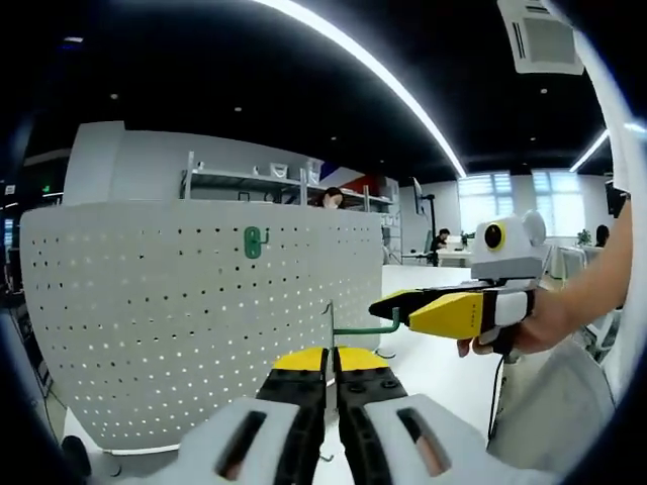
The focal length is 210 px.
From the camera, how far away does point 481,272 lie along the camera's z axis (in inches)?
6.85

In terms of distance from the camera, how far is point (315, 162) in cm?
321.3

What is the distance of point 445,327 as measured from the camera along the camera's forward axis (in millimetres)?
102

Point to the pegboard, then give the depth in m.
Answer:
(191, 313), 0.219 m

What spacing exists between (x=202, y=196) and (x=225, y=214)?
253.7 cm

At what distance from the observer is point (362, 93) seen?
2141 millimetres

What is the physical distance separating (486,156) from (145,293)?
5.54 metres

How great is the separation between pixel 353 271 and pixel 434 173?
559.0cm

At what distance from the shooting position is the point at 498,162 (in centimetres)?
378.3

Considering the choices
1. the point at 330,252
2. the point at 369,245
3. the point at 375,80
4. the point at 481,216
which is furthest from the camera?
the point at 481,216

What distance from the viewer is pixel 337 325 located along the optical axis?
0.41 metres

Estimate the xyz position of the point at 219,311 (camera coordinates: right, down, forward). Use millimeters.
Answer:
(-140, 86, 248)

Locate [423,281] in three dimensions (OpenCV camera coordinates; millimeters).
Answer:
(648, 233, 1323)

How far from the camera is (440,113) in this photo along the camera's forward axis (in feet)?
8.12

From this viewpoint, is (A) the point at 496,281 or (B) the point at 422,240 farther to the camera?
(B) the point at 422,240

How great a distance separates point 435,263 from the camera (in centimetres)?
221.9

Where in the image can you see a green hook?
[359, 331]

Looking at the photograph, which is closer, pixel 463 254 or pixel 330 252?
pixel 330 252

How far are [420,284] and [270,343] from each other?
118.0 cm
